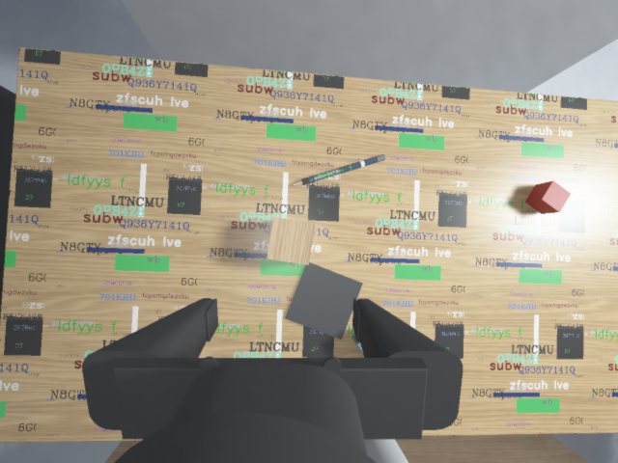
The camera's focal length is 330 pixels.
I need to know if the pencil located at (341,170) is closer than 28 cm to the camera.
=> Nope
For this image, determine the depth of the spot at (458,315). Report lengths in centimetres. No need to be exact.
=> I'd estimate 48 cm.
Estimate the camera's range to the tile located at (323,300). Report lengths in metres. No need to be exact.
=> About 0.46 m from the camera.
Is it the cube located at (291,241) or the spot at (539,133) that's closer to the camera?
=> The cube located at (291,241) is closer.
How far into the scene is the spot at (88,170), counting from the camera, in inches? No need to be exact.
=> Around 17 in.
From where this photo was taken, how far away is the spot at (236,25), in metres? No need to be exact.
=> The camera is 0.79 m from the spot at (236,25).
